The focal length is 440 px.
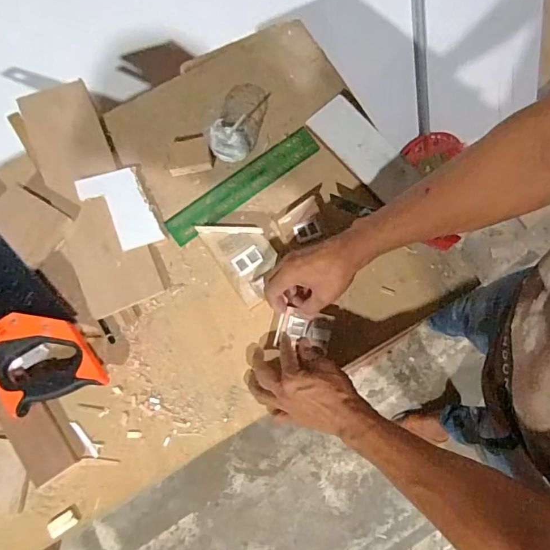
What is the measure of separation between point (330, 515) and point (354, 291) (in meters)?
0.973

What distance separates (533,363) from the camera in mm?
358

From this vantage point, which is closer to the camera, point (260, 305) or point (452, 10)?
point (260, 305)

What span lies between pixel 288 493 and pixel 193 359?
900 mm

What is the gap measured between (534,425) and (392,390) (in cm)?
102.5

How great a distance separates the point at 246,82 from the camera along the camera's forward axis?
2.478 ft

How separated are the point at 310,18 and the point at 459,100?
57.5 centimetres

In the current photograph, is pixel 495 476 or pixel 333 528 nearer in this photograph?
pixel 495 476

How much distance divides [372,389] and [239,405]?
862 millimetres

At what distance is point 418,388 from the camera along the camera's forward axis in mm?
1335

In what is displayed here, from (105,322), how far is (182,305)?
0.107 m

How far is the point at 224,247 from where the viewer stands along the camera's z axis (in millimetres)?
648

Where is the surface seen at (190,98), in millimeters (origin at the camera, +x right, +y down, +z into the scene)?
(-131, -285, 752)

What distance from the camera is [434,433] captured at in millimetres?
1260

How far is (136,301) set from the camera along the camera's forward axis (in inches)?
25.49

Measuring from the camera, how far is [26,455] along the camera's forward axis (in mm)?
600

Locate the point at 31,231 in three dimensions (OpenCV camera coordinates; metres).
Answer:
(-0.337, -0.058, 0.672)

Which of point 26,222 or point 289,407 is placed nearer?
point 289,407

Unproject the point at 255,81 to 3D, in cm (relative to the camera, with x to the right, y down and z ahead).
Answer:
(-2.7, -31.8, 75.3)

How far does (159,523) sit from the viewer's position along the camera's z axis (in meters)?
1.347

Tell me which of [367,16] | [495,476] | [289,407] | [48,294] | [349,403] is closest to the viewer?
[495,476]

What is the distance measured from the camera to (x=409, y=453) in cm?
39.5

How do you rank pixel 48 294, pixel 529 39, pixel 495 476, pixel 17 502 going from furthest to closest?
1. pixel 529 39
2. pixel 48 294
3. pixel 17 502
4. pixel 495 476
